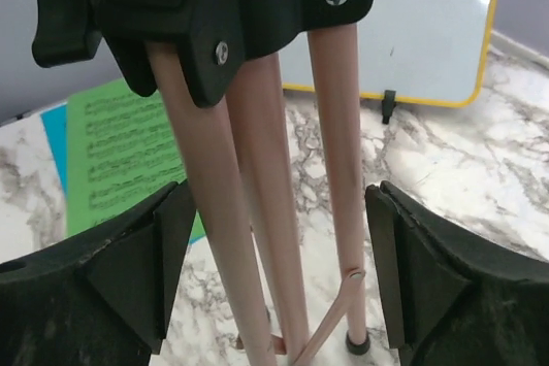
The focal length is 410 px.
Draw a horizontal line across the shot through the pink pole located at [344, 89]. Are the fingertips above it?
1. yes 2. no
2
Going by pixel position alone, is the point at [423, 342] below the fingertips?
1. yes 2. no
1
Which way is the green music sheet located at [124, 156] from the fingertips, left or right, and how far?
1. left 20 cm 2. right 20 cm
1
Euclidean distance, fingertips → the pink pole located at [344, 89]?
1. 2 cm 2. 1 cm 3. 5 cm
3
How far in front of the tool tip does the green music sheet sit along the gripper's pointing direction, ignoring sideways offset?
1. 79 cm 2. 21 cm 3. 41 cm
2
